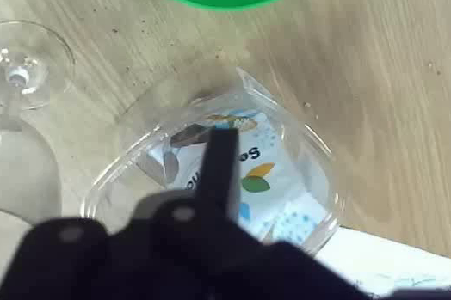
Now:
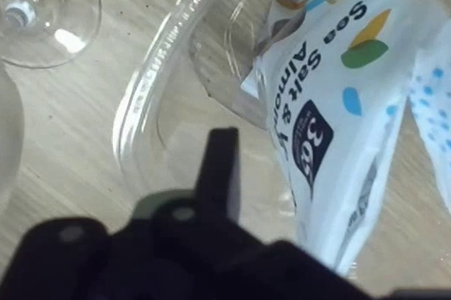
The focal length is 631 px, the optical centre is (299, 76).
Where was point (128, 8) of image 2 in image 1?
[90, 86]
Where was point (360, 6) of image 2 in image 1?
[255, 150]
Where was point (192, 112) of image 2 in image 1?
[107, 157]
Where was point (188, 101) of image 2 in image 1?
[107, 150]
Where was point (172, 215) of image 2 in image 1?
on the gripper
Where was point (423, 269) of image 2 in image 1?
hidden
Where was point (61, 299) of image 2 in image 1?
on the gripper
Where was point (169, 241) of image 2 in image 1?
on the gripper
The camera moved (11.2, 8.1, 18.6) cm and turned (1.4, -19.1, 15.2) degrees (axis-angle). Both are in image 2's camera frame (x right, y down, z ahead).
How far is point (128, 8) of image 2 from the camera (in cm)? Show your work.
Match in image 1: (90, 86)
Lens distortion: small
Corrected for the turn = (90, 86) rotated by (-1.4, 19.1, -15.2) degrees = (316, 125)
Disparity in x = 316 - 128 = 188 px
Pixels from centre = 316 - 299 = 17 px
Depth = (focal length * move right - pixels from centre * move ahead) / disparity = (631 * 11.2 - 17 * 18.6) / 188 = (7067.2 - 316.2) / 188 = 6751 / 188 = 35.9 cm
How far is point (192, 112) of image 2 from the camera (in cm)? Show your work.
Match in image 1: (107, 157)
Lens distortion: small
Corrected for the turn = (107, 157) rotated by (-1.4, 19.1, -15.2) degrees = (349, 188)
Disparity in x = 349 - 192 = 157 px
Pixels from centre = 349 - 299 = 50 px
Depth = (focal length * move right - pixels from centre * move ahead) / disparity = (631 * 11.2 - 50 * 18.6) / 157 = (7067.2 - 930) / 157 = 6137.2 / 157 = 39.1 cm
